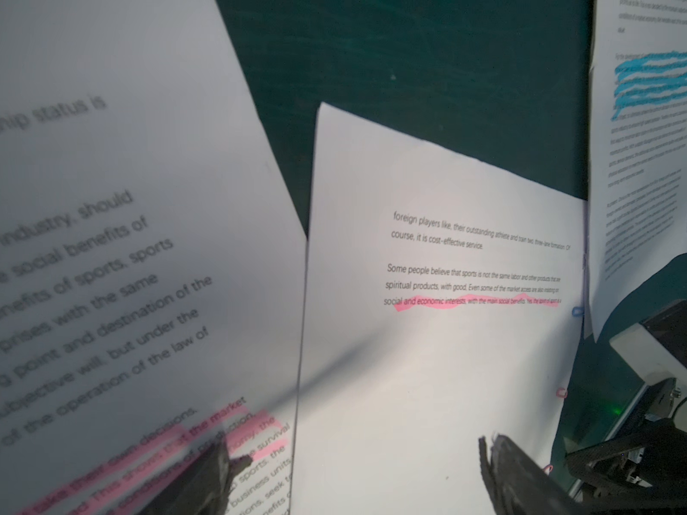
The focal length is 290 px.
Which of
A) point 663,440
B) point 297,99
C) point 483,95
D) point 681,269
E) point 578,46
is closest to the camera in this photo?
point 297,99

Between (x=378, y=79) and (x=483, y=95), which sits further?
(x=483, y=95)

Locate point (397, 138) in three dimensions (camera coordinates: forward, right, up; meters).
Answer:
(0.108, 0.020, 0.040)

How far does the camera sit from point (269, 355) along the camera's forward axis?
0.313 ft

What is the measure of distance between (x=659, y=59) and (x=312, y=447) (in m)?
0.30

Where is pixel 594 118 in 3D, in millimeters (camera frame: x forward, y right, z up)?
(164, 145, 75)

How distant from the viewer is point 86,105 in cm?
7.1

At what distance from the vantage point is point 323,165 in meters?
0.10

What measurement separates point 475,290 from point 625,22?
0.17 meters

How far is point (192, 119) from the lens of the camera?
80 millimetres

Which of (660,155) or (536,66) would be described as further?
(660,155)

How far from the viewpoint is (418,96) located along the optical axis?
4.34 inches

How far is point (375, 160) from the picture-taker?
0.344ft

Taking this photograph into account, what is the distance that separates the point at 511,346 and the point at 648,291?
8.17 inches

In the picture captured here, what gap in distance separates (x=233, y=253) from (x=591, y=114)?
204 millimetres

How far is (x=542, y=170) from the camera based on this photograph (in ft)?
0.49

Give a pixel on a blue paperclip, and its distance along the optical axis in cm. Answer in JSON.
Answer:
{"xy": [578, 312], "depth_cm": 19.1}

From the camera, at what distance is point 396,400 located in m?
0.12
